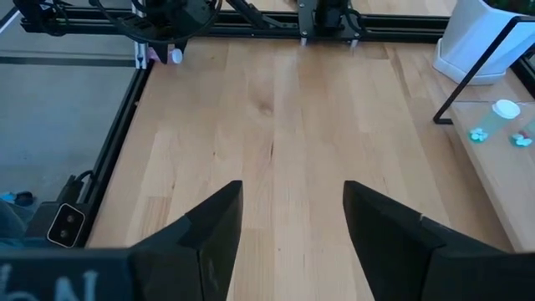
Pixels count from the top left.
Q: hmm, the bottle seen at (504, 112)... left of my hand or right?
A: right
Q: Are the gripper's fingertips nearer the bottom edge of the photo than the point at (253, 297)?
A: no
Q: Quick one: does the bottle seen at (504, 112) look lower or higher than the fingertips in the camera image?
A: higher
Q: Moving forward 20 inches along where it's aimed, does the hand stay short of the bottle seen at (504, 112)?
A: no
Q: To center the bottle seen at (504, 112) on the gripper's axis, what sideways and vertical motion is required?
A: right: 11.1 inches; down: 0.8 inches
